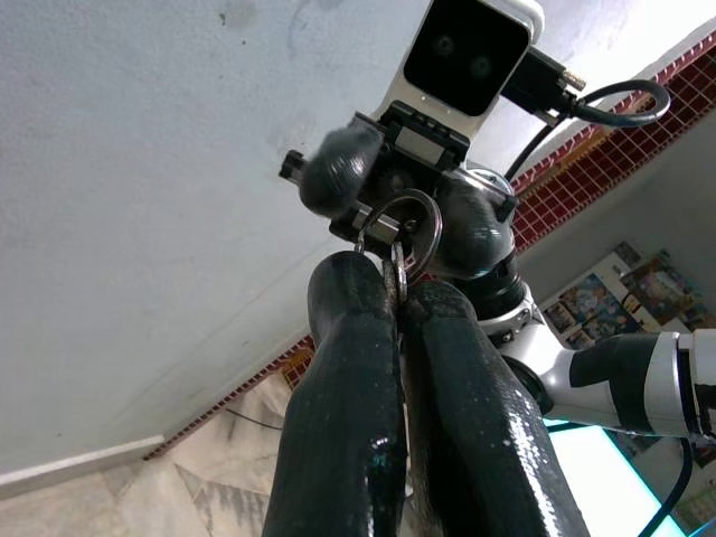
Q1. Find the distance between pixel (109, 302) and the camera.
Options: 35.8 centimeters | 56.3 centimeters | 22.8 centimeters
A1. 56.3 centimeters

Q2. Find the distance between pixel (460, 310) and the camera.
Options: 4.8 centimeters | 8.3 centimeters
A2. 8.3 centimeters

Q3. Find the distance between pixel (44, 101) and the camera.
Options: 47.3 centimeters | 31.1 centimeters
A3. 31.1 centimeters

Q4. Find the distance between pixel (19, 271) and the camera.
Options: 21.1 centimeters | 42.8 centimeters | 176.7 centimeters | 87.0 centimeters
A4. 42.8 centimeters

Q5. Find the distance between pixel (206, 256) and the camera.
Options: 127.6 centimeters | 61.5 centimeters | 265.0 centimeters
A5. 61.5 centimeters

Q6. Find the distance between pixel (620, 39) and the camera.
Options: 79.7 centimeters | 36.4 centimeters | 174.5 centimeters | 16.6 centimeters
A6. 79.7 centimeters

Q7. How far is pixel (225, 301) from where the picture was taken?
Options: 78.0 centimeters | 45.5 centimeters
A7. 78.0 centimeters

